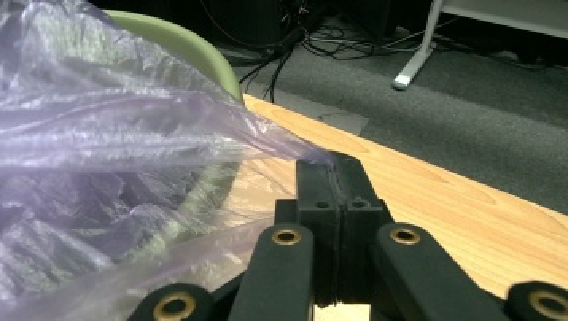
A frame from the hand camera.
Where along the depth axis is the point at x=551, y=143, counting from the camera? Report lengths in m. Digits only.
Answer:
1.34
Is the point at x=366, y=70 nearer to the point the photo was taken from than the point at x=153, y=247? Return a boolean.
Answer:
False
Distance from camera to the point at x=444, y=23 minus distance to the point at x=155, y=262: what is it? Report lengths in m. Digits only.
Answer:
1.64
which one closer to camera, the point at x=396, y=288 or the point at x=478, y=51?
Answer:
point at x=396, y=288
Can you estimate how far the point at x=478, y=51 is from the point at x=366, y=70? Report lengths in m. Digits only.
Answer:
0.65
How far is the point at x=155, y=262 to the point at x=551, y=143? Report lengths in m. Digits only.
Answer:
1.65
